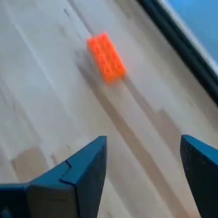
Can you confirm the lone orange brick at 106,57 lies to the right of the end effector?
no
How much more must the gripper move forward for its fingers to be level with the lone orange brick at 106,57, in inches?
7.0
